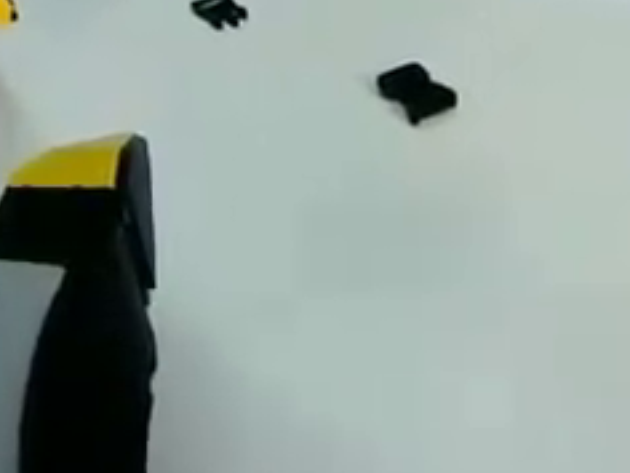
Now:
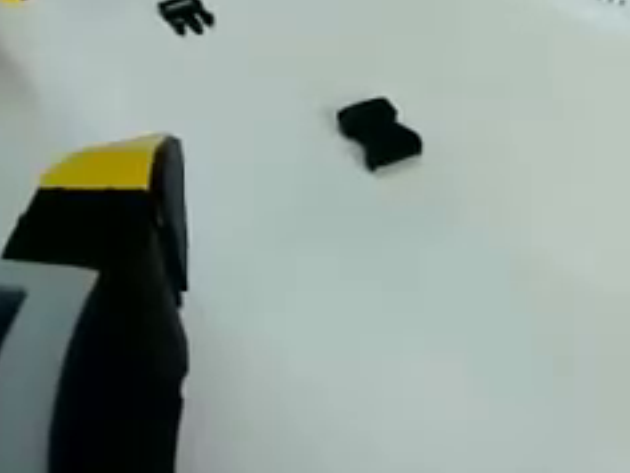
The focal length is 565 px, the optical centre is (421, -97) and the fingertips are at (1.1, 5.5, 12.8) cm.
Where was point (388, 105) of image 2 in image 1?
[420, 68]
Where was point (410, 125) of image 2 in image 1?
[444, 82]
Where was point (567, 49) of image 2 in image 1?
[572, 15]
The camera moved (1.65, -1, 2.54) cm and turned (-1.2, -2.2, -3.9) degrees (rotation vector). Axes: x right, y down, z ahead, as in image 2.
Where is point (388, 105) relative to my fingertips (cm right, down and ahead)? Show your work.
Match in image 1: (420, 68)
Lens distortion: small
Without the rotation = (420, 68) rotated by (1.2, 2.2, 3.9) degrees = (431, 56)
Disparity in y = 56 − 105 = -49 px
Pixels from centre = 56 − (-97) = 153 px
Depth = (focal length × move down − pixels from centre × move ahead) / disparity = (565 × (-1) − 153 × 2.54) / (-49) = (-565 − 388.62) / (-49) = -953.62 / (-49) = 19.5 cm
Right of the camera ≈ -1.2 cm
Down from the camera ≈ 7.3 cm
From the fingertips = (right, down, depth) − fingertips = (-1.2, 7.3, 19.5) − (1.1, 5.5, 12.8) = (-2.3, 1.8, 6.7) cm
Would closing now pinch that exact spot? no
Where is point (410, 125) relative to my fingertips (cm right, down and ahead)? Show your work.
Match in image 1: (444, 82)
Lens distortion: too large to triangulate
Depth by eye ≈ 19.1 cm
Right of the camera ≈ -0.4 cm
Down from the camera ≈ 7.9 cm
From the fingertips = (right, down, depth) − fingertips = (-0.4, 7.9, 19.1) − (1.1, 5.5, 12.8) = (-1.5, 2.4, 6.3) cm
Would closing now pinch that exact spot? no
